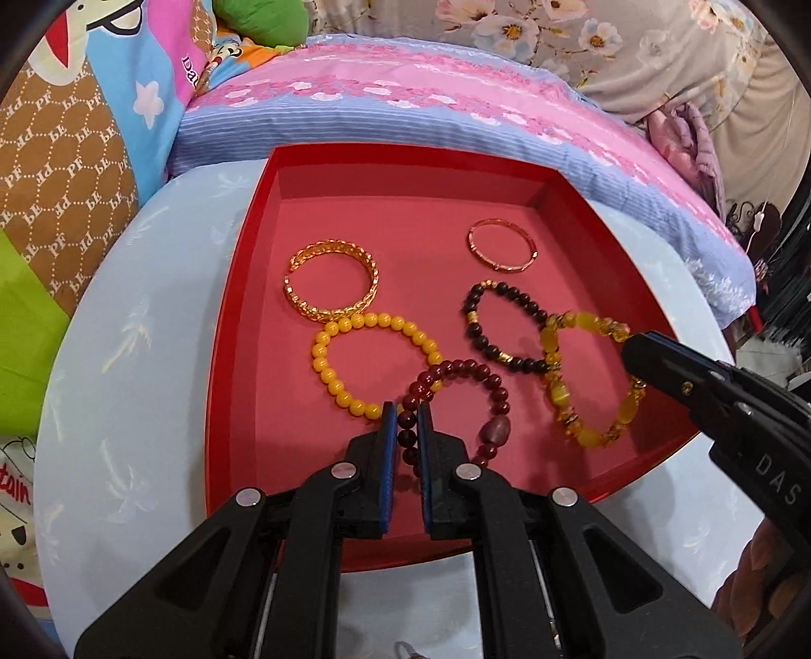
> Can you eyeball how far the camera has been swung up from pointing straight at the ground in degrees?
33
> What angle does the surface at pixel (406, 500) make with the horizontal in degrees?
0
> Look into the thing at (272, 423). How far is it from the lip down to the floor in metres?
0.046
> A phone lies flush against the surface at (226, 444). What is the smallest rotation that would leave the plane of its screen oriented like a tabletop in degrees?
89
